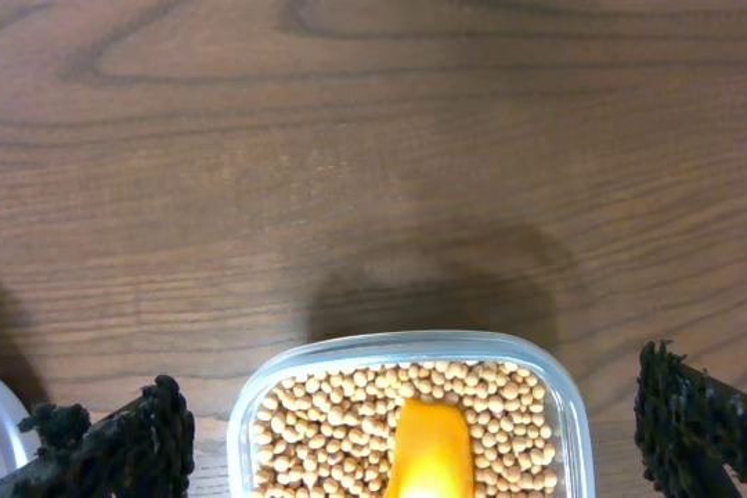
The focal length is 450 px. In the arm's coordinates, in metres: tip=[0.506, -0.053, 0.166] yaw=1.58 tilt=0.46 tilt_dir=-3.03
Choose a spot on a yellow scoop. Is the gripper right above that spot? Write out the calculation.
Yellow scoop: at (433, 450)
Spot straight below the gripper: (409, 331)
Error right in the image ≈ 0.012 m
Error up in the image ≈ -0.049 m
Image right, in the arm's axes = (cos(yaw), sin(yaw)) = (cos(1.58), sin(1.58)) = (-0.009, 1.000)
Image up, in the arm's axes = (-sin(yaw), cos(yaw)) = (-1.000, -0.009)
Move = error right × image right + error up × image up = 0.012 × (-0.009, 1.000) + (-0.049) × (-1.000, -0.009) = (0.049, 0.012) m
Goal = tip + move = (0.506, -0.053) + (0.049, 0.012) = (0.555, -0.041) m
Distance to move = √(0.049² + 0.012²) = 0.050 m
Lined up (within 0.02 m)? 0.050 ≥ 0.02, so no
